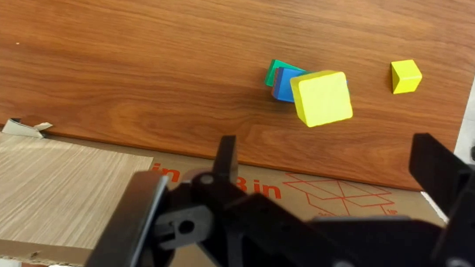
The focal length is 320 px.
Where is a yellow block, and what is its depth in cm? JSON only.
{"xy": [326, 99], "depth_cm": 19.8}
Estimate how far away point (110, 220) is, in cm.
9.2
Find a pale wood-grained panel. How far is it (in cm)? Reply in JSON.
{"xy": [69, 188], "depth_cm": 32.5}
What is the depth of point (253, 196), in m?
0.10
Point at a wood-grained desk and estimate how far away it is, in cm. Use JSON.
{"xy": [166, 30], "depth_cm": 38.0}
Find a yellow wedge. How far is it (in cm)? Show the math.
Location: (406, 76)
Opposite edges: (405, 60), (408, 92)
Size in pixels = √((408 − 405)² + (92 − 60)²) = 32 px
Physical size ≈ 4.2 cm
Distance = focal length × physical size ÷ size in pixels = 320 × 4.2 ÷ 32 = 42.0 cm
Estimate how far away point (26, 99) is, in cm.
37.7
